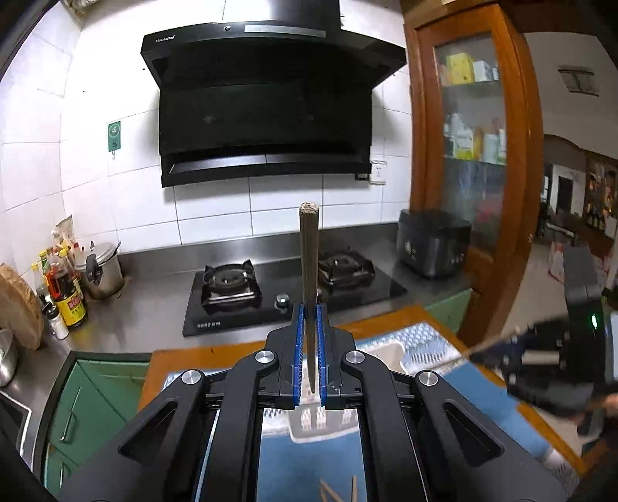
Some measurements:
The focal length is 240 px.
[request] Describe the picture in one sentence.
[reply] A black gripper holds a thin brown stick upright over a blue-covered table in a kitchen with a black gas stove, a range hood and green cabinets.
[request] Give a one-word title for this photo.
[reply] Kitchen
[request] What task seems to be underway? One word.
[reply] Tidying
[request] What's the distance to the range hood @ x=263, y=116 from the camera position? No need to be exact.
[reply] About 791mm.
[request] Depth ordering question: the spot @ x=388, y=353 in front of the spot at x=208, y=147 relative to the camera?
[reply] Yes
